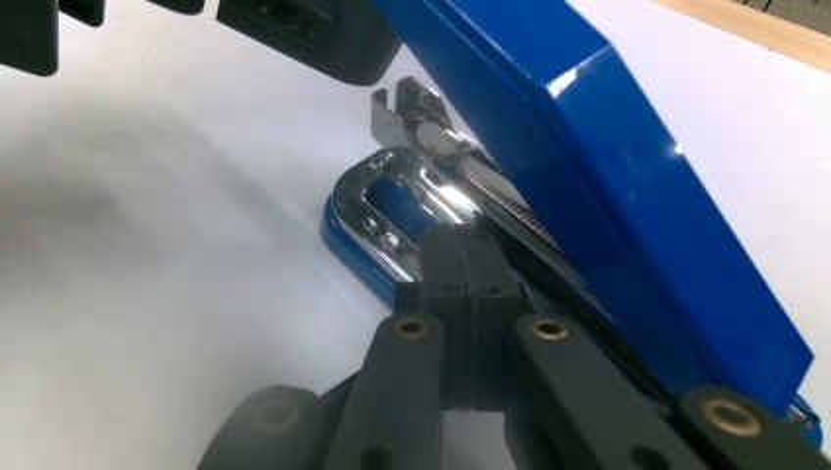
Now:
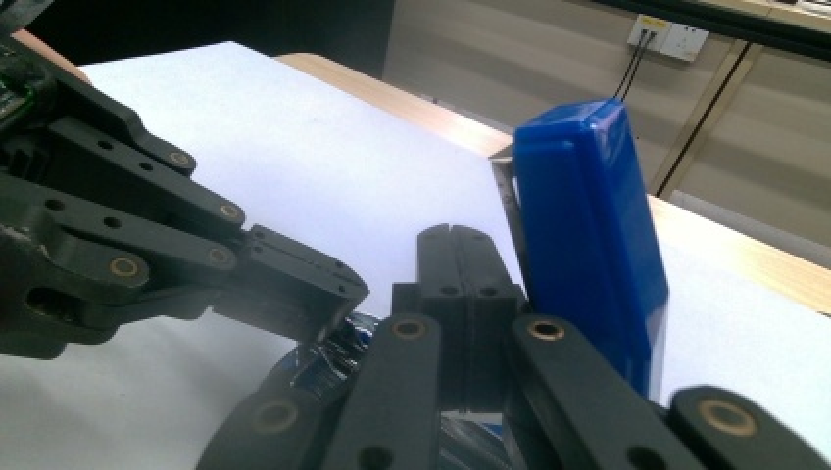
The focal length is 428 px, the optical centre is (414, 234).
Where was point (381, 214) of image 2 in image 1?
hidden
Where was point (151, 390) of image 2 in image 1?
[229, 193]
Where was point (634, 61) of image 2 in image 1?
out of view
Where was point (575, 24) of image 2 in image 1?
out of view
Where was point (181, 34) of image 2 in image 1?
out of view
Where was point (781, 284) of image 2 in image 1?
out of view
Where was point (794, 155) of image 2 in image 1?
out of view
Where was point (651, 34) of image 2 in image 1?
out of view
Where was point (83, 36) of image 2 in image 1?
out of view
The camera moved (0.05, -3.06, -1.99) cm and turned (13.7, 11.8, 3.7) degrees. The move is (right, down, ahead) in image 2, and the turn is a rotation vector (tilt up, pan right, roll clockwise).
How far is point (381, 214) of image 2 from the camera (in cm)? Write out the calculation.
Same point in image 1: hidden, so can't triangulate
Depth by eye ≈ 24.5 cm
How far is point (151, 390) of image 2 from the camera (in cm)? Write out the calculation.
Same point in image 1: (229, 193)
Lens distortion: small
With the camera's turn undone = (229, 193) rotated by (-13.7, -11.8, -3.7) degrees = (110, 314)
Shift in y = 314 - 390 = -76 px
Pixels from centre = 314 - 234 = 80 px
Depth = (focal length × move down - pixels from centre × move ahead) / shift = (428 × (-3.06) - 80 × (-1.99)) / (-76) = (-1309.68 - (-159.2)) / (-76) = -1150.48 / (-76) = 15.1 cm
